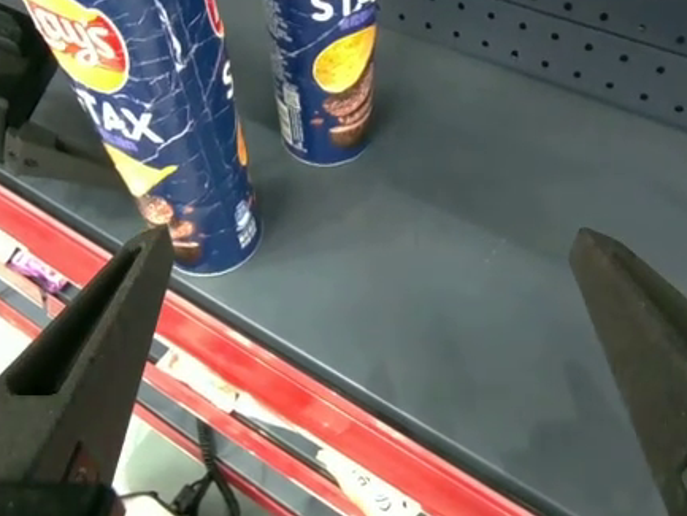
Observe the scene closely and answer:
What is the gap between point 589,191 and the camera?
14.15 inches

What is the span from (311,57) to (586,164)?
211mm

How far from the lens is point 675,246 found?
0.336 metres

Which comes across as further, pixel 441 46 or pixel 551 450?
pixel 441 46

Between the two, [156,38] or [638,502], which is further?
[638,502]

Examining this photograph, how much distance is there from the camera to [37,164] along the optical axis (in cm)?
31.5

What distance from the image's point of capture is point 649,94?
1.269 ft

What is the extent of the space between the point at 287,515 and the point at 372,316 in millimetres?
837

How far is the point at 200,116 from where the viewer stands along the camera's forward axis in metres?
0.214

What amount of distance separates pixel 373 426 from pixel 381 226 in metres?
0.127

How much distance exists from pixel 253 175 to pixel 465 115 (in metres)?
0.167

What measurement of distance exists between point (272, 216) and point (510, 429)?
190 mm

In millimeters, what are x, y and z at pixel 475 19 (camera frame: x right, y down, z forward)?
(102, -186, 410)

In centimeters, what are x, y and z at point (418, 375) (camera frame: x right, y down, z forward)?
(4.0, 6.3, 28.2)

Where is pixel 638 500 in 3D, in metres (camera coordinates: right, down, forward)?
(0.141, 0.116, 0.251)

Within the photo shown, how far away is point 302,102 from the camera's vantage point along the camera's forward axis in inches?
12.62

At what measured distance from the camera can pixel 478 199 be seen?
35.2cm

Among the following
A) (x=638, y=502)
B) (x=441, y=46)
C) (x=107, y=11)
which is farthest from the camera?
(x=441, y=46)

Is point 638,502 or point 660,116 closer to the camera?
point 638,502

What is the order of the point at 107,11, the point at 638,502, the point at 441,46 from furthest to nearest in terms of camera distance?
the point at 441,46 > the point at 638,502 > the point at 107,11

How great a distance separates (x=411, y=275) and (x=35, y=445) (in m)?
0.265

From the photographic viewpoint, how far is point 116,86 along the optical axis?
18.7 centimetres

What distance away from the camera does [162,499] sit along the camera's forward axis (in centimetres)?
103.9
